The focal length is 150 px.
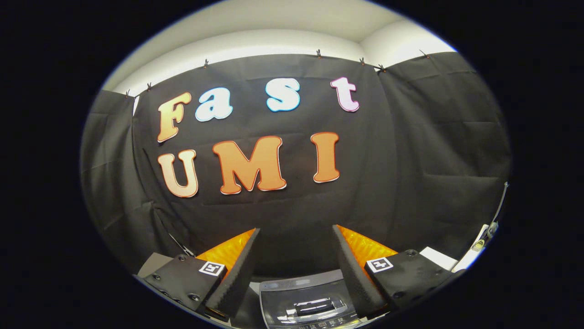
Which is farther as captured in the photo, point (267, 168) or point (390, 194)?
point (390, 194)

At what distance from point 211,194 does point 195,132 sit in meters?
0.456

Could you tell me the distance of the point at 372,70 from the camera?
85.8 cm

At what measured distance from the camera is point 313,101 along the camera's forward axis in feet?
2.703

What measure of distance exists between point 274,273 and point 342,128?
1340 mm

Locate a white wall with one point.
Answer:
[255,43]

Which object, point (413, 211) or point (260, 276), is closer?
point (413, 211)

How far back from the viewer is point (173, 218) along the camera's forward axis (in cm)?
80.3

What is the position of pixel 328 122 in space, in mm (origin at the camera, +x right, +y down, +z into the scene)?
(202, -338, 850)

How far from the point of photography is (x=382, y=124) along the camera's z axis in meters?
0.905

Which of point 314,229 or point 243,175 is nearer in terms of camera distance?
point 243,175

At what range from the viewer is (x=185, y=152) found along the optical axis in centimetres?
73.7

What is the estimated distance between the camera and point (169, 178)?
0.749 meters

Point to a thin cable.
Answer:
(495,219)

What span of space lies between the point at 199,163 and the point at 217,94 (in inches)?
20.12

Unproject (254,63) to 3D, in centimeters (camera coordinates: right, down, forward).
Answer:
(-28.0, -85.0, 74.0)

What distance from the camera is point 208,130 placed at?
0.754 metres

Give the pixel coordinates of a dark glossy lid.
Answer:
(305, 306)

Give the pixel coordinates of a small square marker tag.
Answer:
(212,268)

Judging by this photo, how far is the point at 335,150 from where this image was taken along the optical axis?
0.870m

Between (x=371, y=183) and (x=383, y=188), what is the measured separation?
128mm
